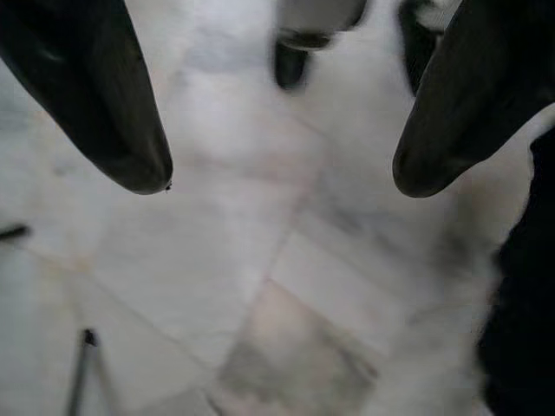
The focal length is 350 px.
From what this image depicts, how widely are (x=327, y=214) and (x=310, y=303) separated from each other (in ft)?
0.591

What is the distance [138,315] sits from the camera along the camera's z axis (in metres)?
0.680

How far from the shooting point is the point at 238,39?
59.4cm

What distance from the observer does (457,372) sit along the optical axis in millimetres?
823

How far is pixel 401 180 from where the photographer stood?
101 millimetres

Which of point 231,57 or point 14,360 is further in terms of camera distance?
point 14,360

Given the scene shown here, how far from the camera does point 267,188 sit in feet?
2.068

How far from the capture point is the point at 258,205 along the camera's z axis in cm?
63.5

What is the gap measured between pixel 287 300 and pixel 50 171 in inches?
20.07

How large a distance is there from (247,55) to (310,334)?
539 millimetres

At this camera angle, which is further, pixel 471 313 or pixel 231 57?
pixel 471 313

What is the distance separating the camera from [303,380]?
0.711 meters

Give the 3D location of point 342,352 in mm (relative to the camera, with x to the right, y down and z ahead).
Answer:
(135, 291, 717)

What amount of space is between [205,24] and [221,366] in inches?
25.27

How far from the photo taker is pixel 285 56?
22.84 inches

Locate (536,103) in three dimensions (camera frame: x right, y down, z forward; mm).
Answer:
(49, -21, 66)

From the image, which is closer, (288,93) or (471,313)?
(288,93)

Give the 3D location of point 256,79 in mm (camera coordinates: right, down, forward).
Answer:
(-38, -235, 603)

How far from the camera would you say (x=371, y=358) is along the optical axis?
745mm

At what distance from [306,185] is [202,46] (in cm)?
30.2

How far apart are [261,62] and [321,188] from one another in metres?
0.245
